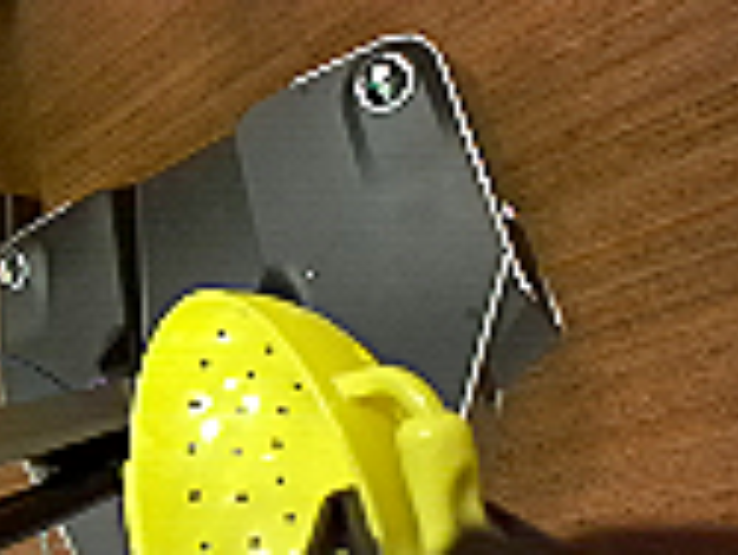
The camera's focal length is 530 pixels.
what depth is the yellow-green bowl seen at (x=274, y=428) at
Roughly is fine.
20 centimetres
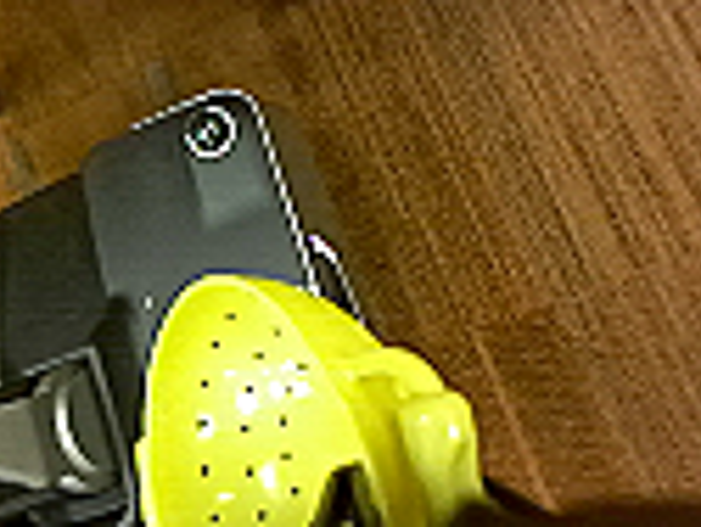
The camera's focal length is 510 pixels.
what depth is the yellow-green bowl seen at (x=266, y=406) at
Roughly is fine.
20 centimetres
